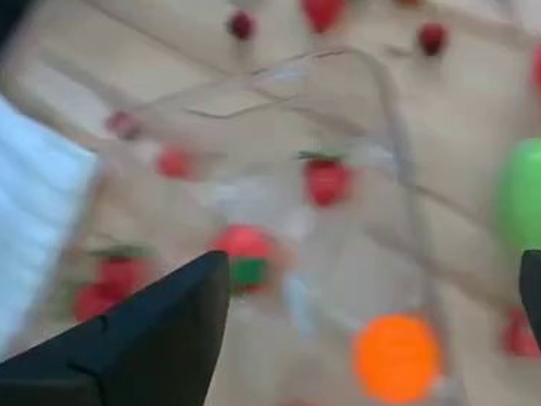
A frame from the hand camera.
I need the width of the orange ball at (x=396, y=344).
Best guess: 4.9cm.
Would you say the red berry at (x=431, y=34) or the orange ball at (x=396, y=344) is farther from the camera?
The farther one is the red berry.
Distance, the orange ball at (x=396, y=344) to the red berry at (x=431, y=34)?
Around 20.7cm, point to point.
